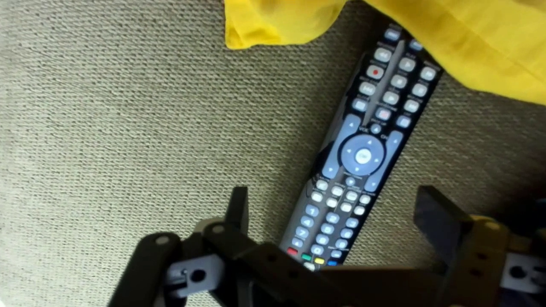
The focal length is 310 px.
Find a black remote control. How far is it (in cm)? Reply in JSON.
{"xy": [362, 147], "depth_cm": 19.0}
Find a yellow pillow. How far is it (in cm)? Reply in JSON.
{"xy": [490, 46], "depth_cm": 14.8}
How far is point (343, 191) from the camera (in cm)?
20.0
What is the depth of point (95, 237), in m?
0.240
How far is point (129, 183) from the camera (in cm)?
22.3
